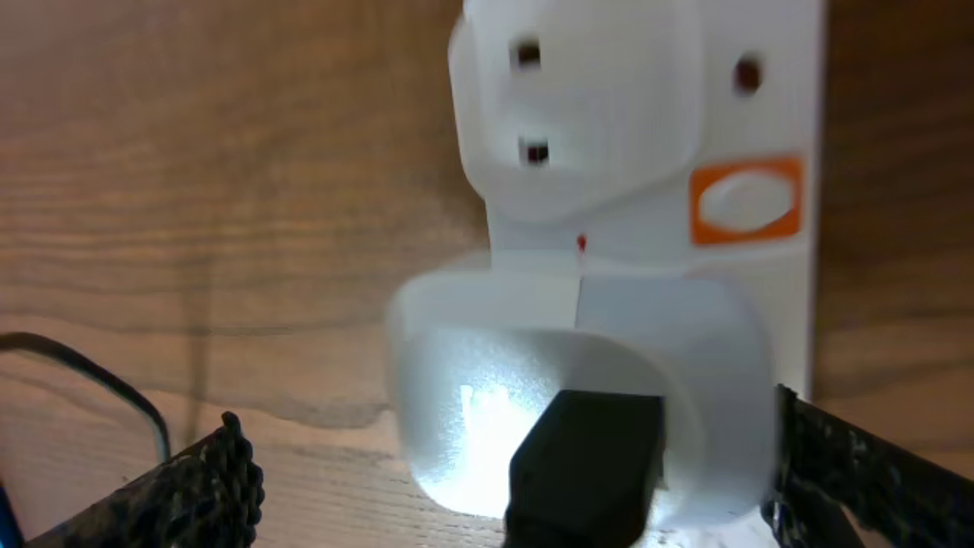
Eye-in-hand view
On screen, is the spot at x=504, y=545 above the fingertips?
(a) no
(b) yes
a
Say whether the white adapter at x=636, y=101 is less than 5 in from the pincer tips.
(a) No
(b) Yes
b
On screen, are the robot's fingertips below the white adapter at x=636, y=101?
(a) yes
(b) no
a
